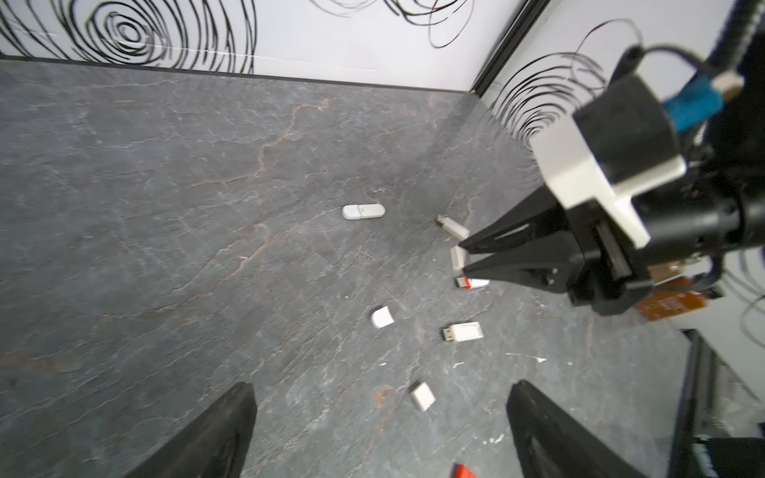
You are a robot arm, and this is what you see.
How far is the small whitish usb drive cover seen at 354,211 displaced sideways from the gripper fingers?
=> 0.03 meters to the left, roughly.
How far ahead, along the approach direction, is the small whitish usb drive cover seen at 354,211 from the gripper fingers?
=> 0.25 meters from the fingertips.
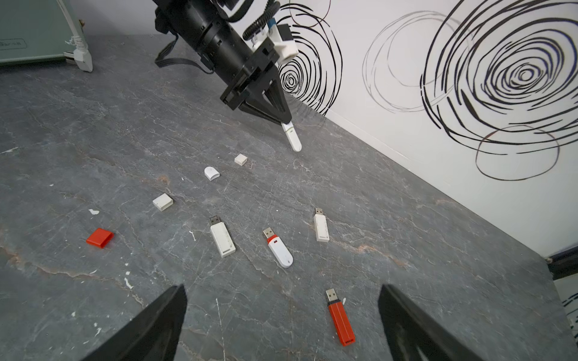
How far is the usb drive seen at 344,330 displaced sideways from the gripper fingers?
=> 0.07 meters to the right, roughly.
How far ahead, along the approach direction, is the usb drive seen at 344,330 from the gripper fingers?
=> 0.07 meters from the fingertips.
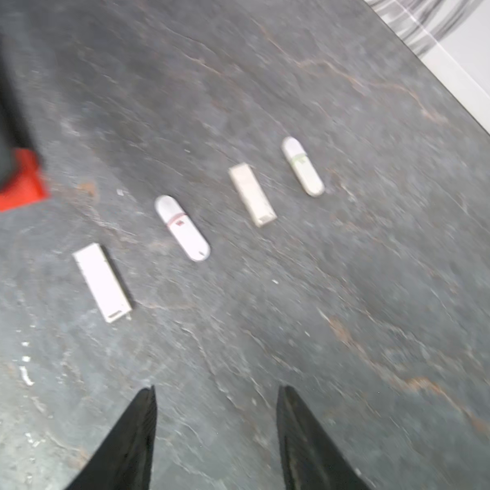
How far is the white block seen at 114,307 displaced sideways from the gripper fingers?
=> 0.08 meters to the left, roughly.
How far ahead, along the approach direction, is the white block seen at 114,307 from the gripper fingers?
=> 0.10 meters from the fingertips.
